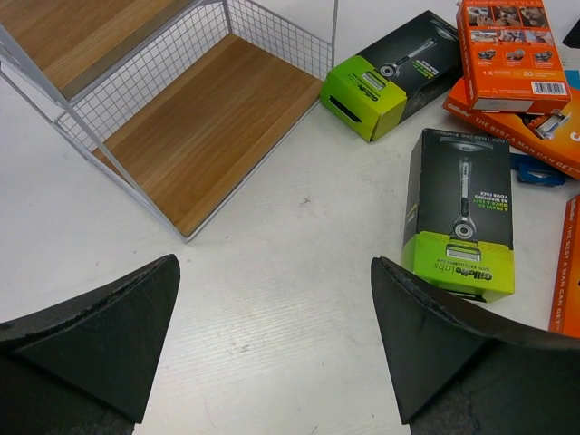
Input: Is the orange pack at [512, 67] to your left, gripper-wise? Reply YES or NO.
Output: NO.
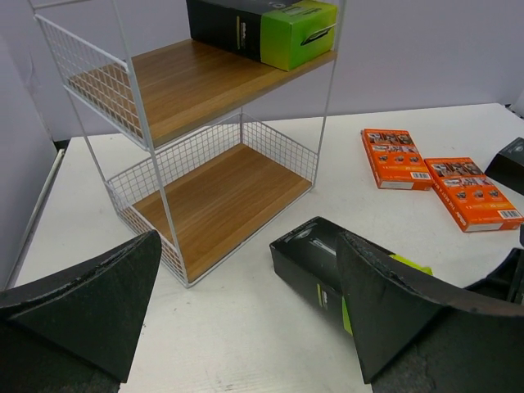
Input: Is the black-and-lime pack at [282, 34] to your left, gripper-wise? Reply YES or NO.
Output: NO.
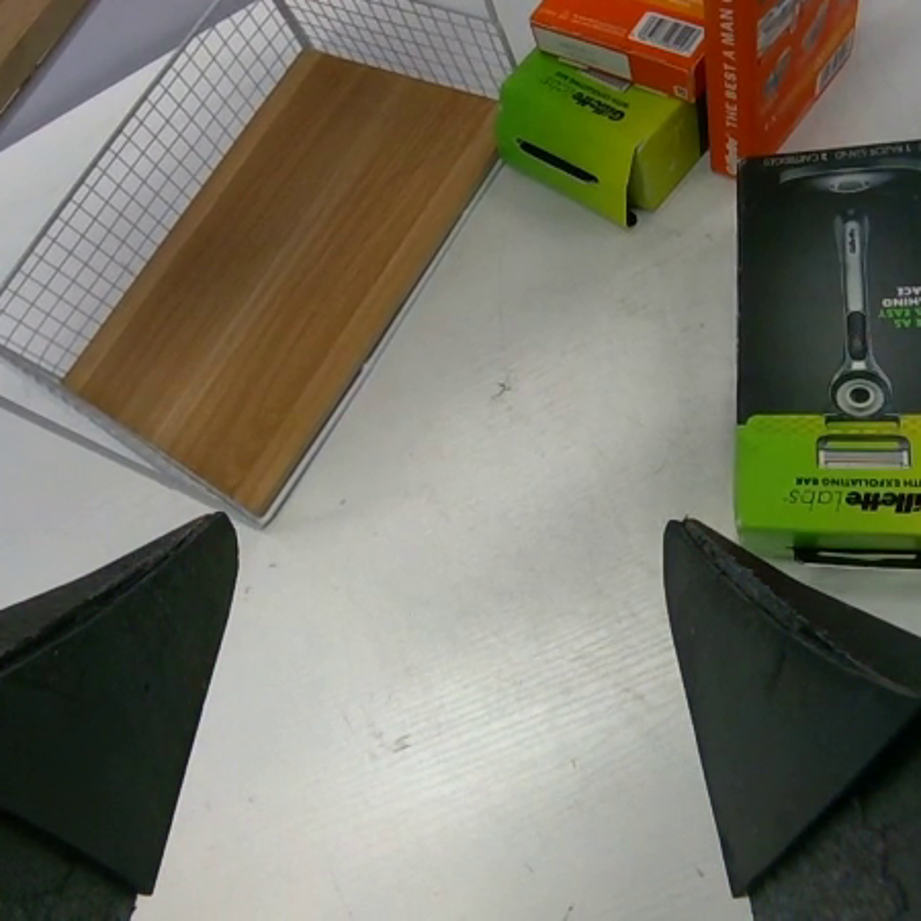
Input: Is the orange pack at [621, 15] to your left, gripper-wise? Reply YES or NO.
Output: NO.
